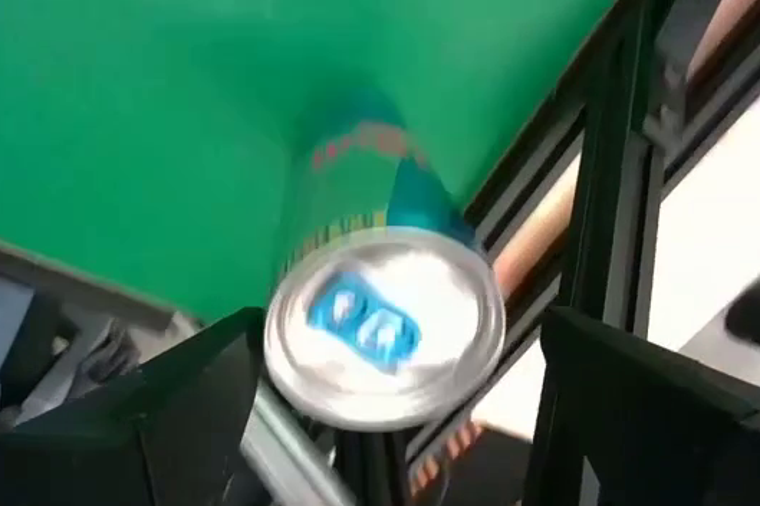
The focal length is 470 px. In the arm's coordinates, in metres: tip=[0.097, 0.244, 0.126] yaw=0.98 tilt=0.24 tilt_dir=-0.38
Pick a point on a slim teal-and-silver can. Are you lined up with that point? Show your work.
Slim teal-and-silver can: pixel (381, 319)
Going straight down, the gripper lands at: (414, 328)
Gap right in the picture ≈ -0.009 m
Gap up in the picture ≈ 0.007 m
Picture right, in the arm's axes = (cos(yaw), sin(yaw)) = (cos(0.98), sin(0.98)) = (0.557, 0.830)
Picture up, in the arm's axes = (-sin(yaw), cos(yaw)) = (-0.830, 0.557)
Move = gap right × picture right + gap up × picture up = -0.009 × (0.557, 0.830) + 0.007 × (-0.830, 0.557) = (-0.011, -0.004) m
New position = tip + move = (0.097, 0.244) + (-0.011, -0.004) = (0.086, 0.240) m
Length of the move = √((-0.011)² + (-0.004)²) = 0.012 m
Lined up (within 0.02 m)? 0.012 < 0.02, so yes
